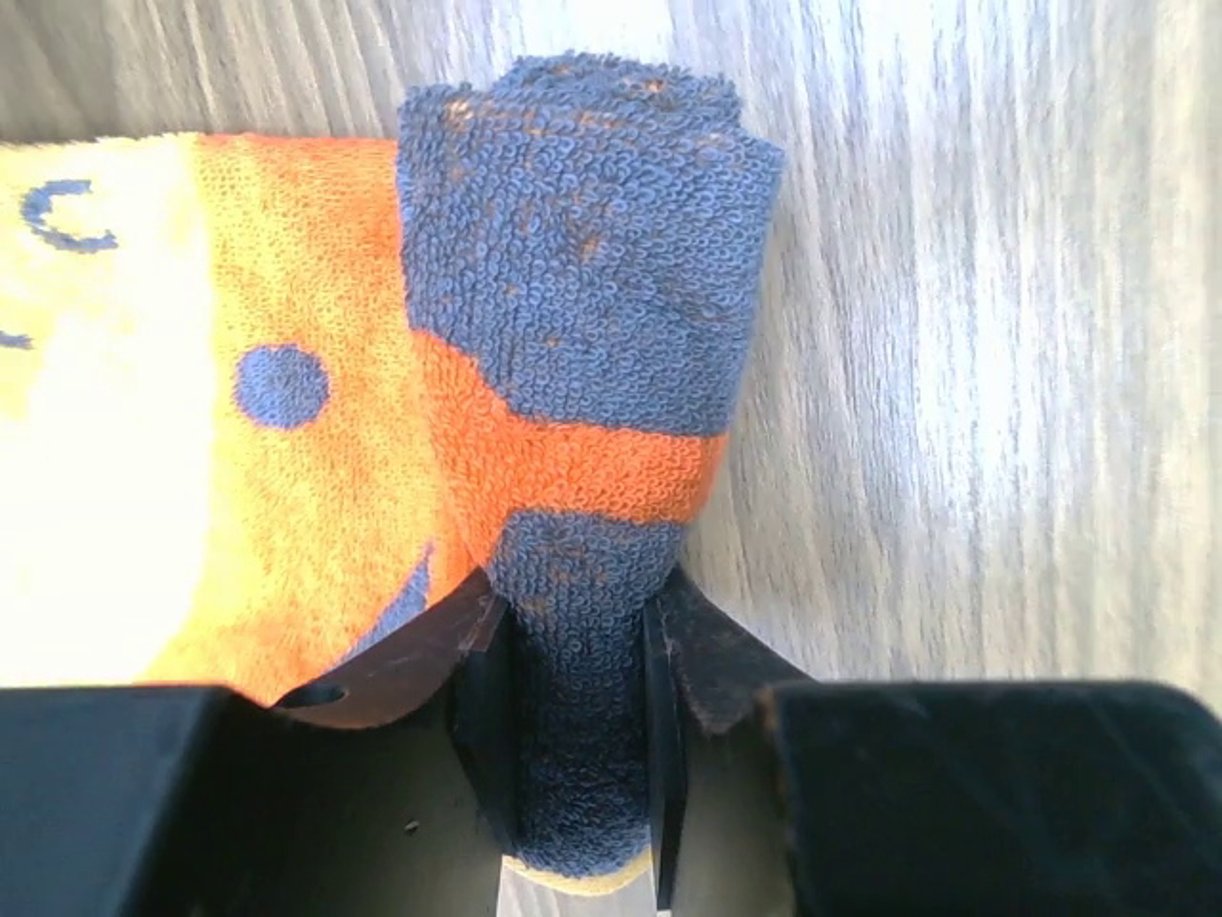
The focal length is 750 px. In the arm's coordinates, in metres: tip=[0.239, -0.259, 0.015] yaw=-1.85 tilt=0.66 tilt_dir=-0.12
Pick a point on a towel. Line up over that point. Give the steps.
Towel: at (319, 381)
Spot straight below the gripper: (587, 550)
Error right in the image ≈ -0.052 m
Error up in the image ≈ 0.033 m
Image right, in the arm's axes = (cos(yaw), sin(yaw)) = (cos(-1.85), sin(-1.85)) = (-0.276, -0.961)
Image up, in the arm's axes = (-sin(yaw), cos(yaw)) = (0.961, -0.276)
Move = error right * image right + error up * image up = -0.052 * (-0.276, -0.961) + 0.033 * (0.961, -0.276) = (0.046, 0.041) m
Goal = tip + move = (0.239, -0.259) + (0.046, 0.041) = (0.285, -0.218) m
Length of the move = sqrt(0.046^2 + 0.041^2) = 0.062 m
Lined up before moving (within 0.02 m)? 0.062 >= 0.02, so no
